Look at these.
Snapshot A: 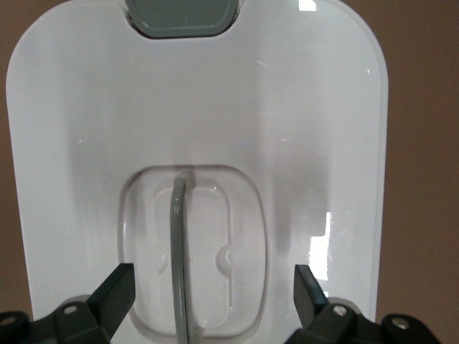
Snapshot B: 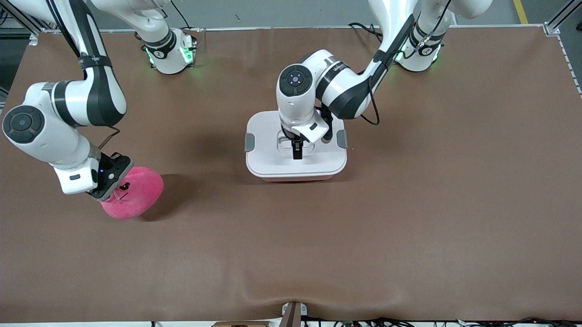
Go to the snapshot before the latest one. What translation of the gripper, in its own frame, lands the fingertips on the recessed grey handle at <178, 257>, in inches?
0.9 in left, 0.4 in up and 0.4 in forward
